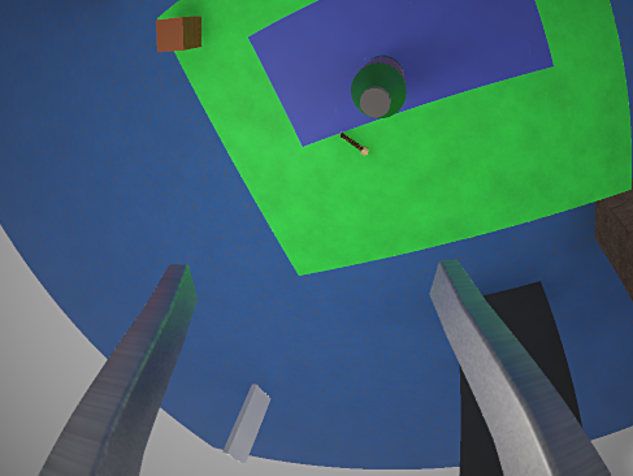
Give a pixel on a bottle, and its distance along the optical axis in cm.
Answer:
[378,96], 29.8 cm

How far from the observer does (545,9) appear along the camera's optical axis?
32.8 cm

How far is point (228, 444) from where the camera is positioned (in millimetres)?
2311

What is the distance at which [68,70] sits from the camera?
1388mm

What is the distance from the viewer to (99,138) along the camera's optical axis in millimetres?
1619

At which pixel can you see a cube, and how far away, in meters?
(178, 34), 0.429 meters

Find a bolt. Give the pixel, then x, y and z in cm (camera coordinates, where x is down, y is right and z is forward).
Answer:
(356, 145), at (-15.1, 6.7, 52.6)

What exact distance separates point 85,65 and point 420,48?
1.843 meters

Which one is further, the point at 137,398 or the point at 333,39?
the point at 333,39

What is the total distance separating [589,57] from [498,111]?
195 millimetres

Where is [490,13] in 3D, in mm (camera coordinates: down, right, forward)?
(-320, 259, 359)

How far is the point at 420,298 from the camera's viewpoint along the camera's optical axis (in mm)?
1732

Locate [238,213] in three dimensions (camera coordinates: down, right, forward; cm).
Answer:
(-12.2, -40.4, 168.4)

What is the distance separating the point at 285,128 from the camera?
0.551 m

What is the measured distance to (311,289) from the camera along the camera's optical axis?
187.8 centimetres

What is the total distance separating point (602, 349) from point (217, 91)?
272.4cm

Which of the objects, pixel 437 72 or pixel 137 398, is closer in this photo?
pixel 137 398

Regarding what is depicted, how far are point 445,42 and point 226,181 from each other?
1338 mm

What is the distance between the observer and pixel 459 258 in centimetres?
152.5
